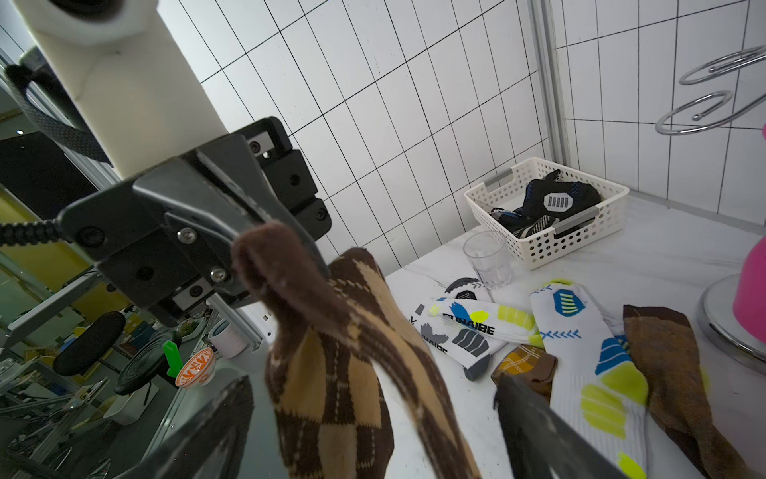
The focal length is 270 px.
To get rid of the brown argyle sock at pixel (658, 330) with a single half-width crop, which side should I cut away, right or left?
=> Right.
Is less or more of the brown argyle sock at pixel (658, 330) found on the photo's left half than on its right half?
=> Less.
